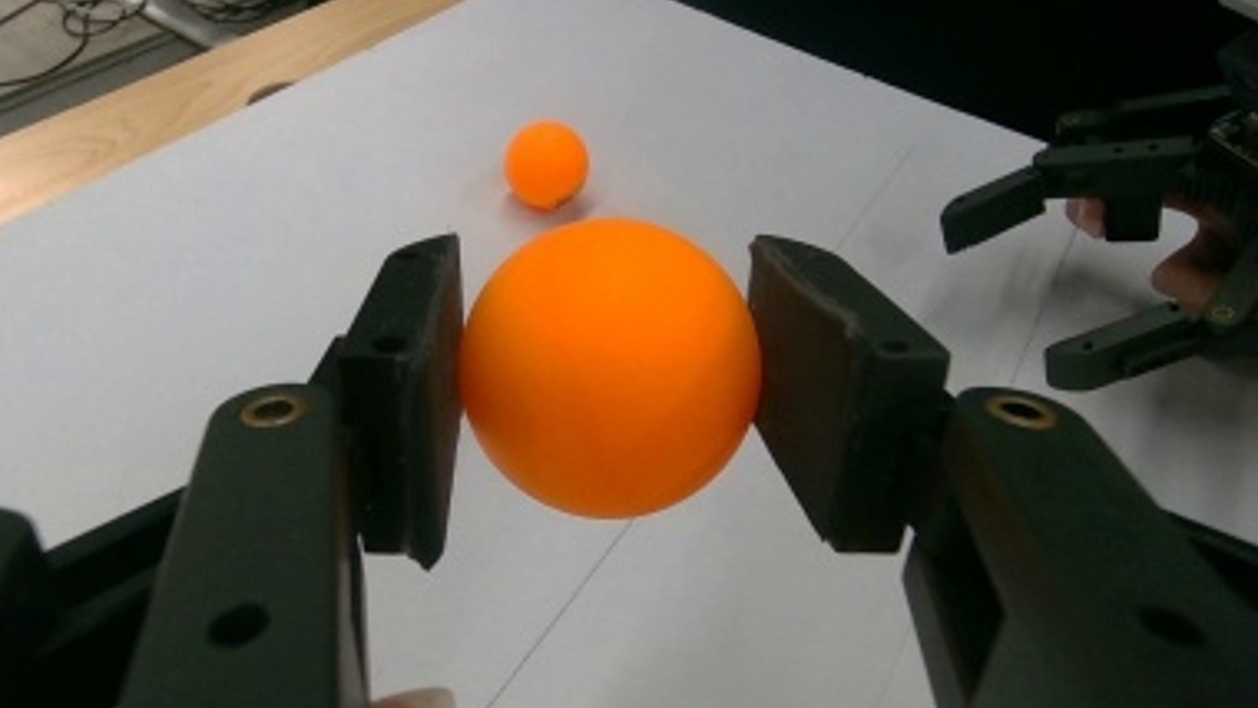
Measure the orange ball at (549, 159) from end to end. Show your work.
Physical span ~ 4.0 cm
Edges: (515, 194), (576, 133)
Span in the image = sqrt((576 - 515)**2 + (194 - 133)**2) = 86 px
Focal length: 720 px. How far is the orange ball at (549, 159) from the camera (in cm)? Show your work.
Distance from the camera = focal length * physical span / span in the image = 720 * 4.0 / 86 = 33.5 cm
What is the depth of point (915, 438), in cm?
8.2
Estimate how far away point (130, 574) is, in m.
0.073
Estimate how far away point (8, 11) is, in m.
1.810
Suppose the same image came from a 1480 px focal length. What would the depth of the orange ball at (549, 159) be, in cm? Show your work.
Distance from the camera = focal length * physical span / span in the image = 1480 * 4.0 / 86 = 68.8 cm
